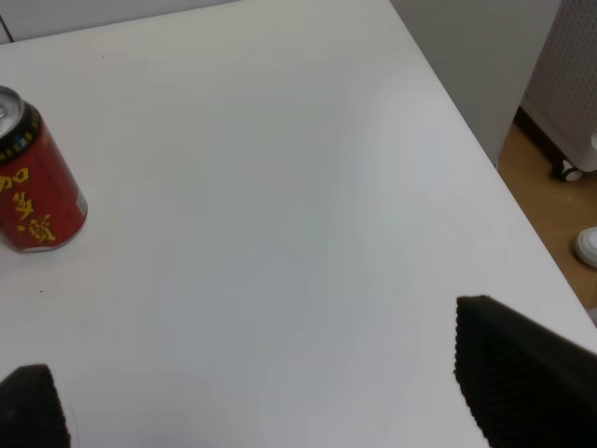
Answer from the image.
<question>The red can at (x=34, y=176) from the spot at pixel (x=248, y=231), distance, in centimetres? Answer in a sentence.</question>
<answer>The distance from the red can at (x=34, y=176) to the spot at pixel (x=248, y=231) is 14.2 centimetres.</answer>
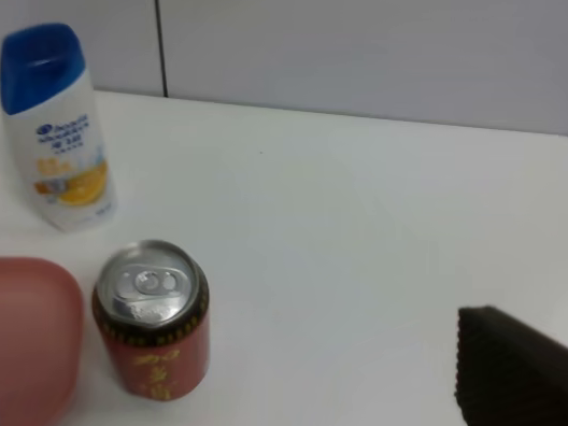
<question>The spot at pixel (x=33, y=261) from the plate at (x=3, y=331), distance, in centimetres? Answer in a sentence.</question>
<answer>The distance from the spot at pixel (x=33, y=261) to the plate at (x=3, y=331) is 5.3 centimetres.</answer>
